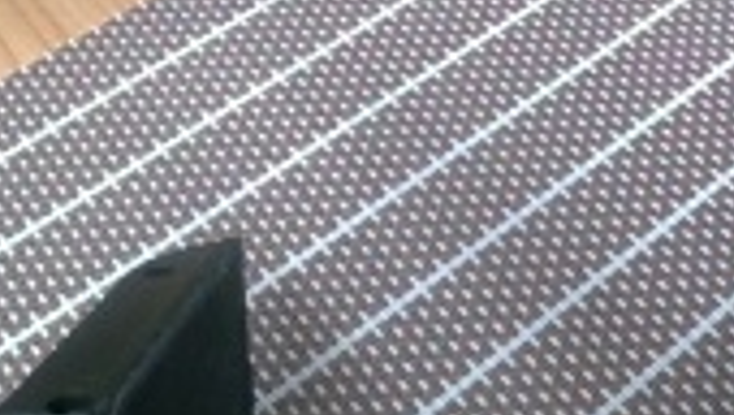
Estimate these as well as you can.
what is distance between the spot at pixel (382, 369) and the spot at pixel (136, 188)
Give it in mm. 41 mm or so.
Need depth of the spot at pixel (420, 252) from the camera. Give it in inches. It's about 4.6 in away.
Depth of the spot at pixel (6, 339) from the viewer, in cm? About 11.5 cm.
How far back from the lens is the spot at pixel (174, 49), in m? Roughly 0.138 m.
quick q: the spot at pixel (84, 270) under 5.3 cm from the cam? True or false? False
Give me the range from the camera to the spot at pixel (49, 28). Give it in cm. I'd estimate 14.2 cm.
